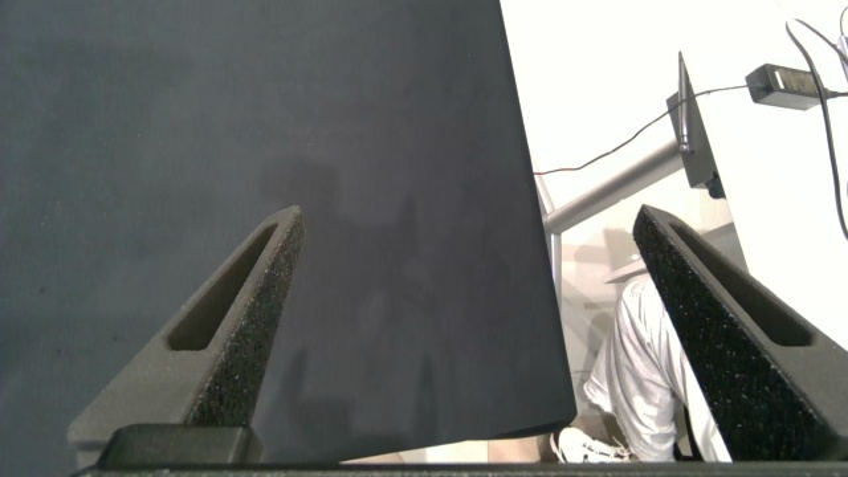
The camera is 363 millimeters above the tabletop.
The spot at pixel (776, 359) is 309 millimeters above the tabletop.
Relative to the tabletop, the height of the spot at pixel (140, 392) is 279 millimeters.
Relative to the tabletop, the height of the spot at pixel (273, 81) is 0 millimeters.
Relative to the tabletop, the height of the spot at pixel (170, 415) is 283 millimeters.
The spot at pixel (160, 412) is 283 millimeters above the tabletop.
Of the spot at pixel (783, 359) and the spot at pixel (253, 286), the spot at pixel (253, 286) is lower.
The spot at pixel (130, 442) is 286 millimeters above the tabletop.
